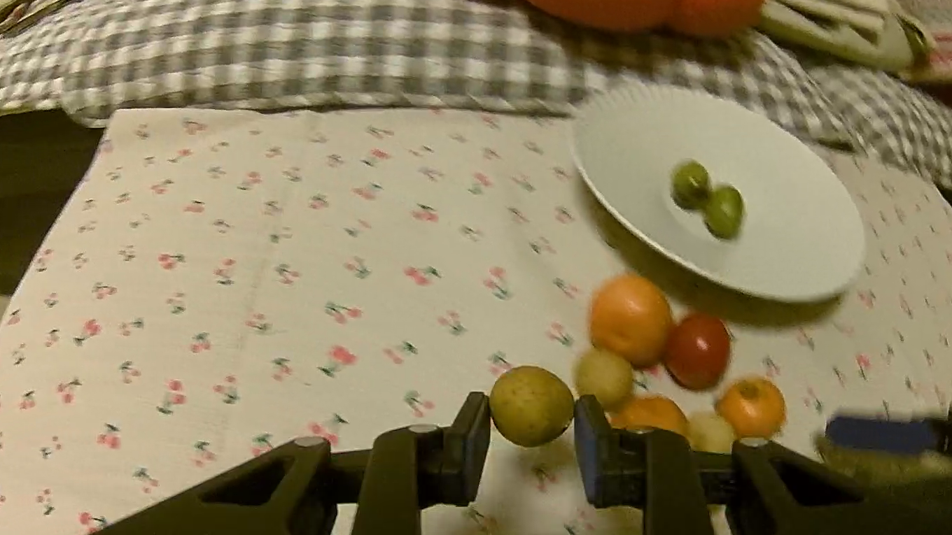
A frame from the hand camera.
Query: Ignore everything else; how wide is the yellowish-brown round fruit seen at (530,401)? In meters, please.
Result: That'd be about 0.024 m.
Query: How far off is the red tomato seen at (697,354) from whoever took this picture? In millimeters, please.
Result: Estimated at 241 mm.
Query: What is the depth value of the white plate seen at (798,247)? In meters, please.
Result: Maybe 0.317 m.
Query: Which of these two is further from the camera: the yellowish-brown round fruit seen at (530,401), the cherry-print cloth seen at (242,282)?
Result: The cherry-print cloth is further.
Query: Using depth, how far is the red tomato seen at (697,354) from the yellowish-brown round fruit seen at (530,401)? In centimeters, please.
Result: Around 12.6 cm, point to point.
